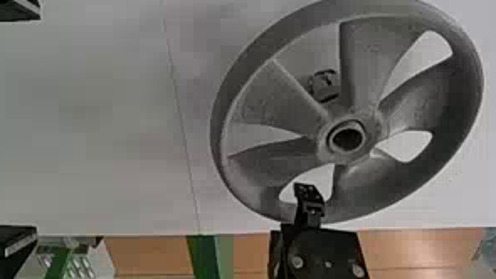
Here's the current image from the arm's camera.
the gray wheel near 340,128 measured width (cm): 26
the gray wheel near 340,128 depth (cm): 37
